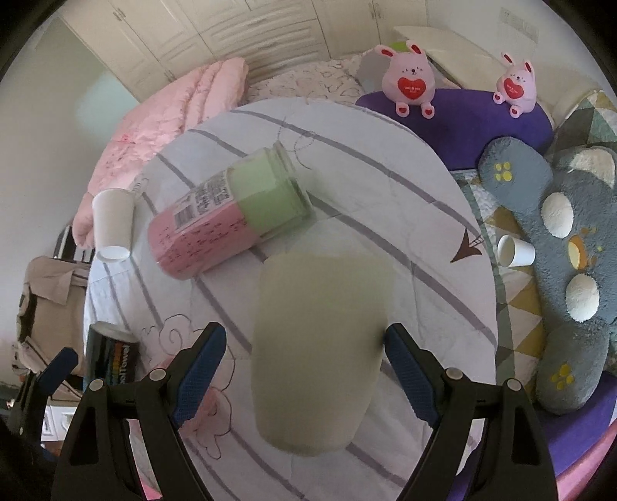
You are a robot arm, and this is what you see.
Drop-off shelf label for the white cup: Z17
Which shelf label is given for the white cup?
The white cup's shelf label is Z17.
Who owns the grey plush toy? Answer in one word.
Unknown
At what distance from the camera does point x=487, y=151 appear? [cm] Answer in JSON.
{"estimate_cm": 39.2}
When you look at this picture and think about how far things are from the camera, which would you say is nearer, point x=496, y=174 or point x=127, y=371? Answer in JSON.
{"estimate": "point x=127, y=371"}
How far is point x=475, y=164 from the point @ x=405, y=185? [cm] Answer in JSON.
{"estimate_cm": 48.7}
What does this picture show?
A dark gripper reaches over a round white surface with grey stripes that holds a pale green rounded block, a pink and green container and a white cup, with plush toys and cushions around it.
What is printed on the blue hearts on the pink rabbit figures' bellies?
The hearts on the rabbit figures are red, not blue, and the print on them is too small to read clearly.
